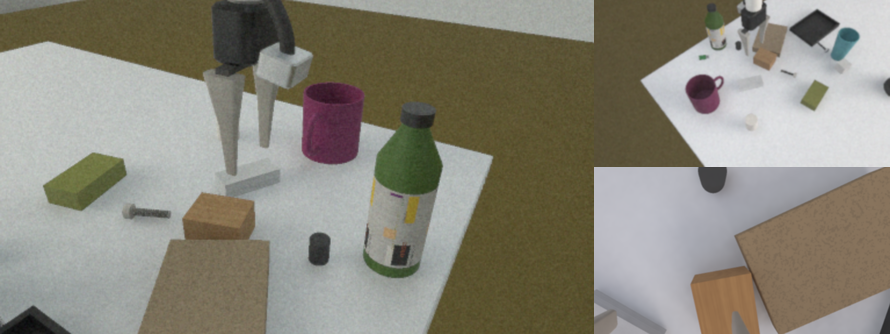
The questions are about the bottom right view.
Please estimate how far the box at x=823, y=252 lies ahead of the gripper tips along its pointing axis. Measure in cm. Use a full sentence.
Moving straight along its axis, the tool tip reaches the level of the box at x=823, y=252 after 6.8 centimetres.
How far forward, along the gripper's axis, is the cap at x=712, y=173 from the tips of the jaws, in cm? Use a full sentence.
In the gripper's forward direction, the gap from the tips to the cap at x=712, y=173 measures 6.1 centimetres.
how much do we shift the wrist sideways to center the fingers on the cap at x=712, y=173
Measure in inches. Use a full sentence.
For the fingers to line up with the cap at x=712, y=173, the hand should shift 0.8 inches right.
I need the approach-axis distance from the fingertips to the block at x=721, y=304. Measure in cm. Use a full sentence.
Depth-wise, along the approach, the block at x=721, y=304 lies in front of the fingers by 5.3 centimetres.
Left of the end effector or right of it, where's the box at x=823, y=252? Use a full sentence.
Aligning the TCP with the box at x=823, y=252 requires a shift to the right.
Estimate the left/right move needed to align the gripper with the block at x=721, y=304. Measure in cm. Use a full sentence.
Compared with the fingertips, the block at x=721, y=304 sits off to the side by 2.8 centimetres right.
